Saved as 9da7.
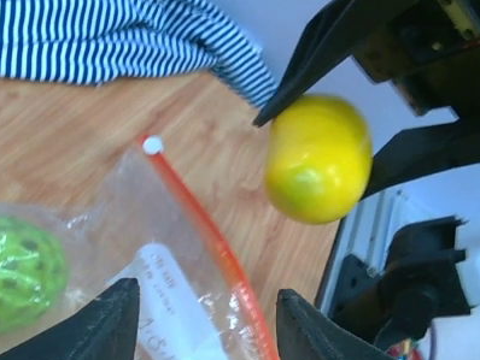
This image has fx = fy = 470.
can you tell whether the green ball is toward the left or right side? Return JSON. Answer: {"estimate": "left"}
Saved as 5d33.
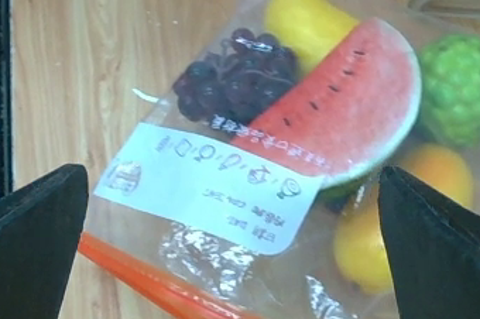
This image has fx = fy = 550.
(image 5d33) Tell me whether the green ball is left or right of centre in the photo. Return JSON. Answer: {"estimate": "right"}
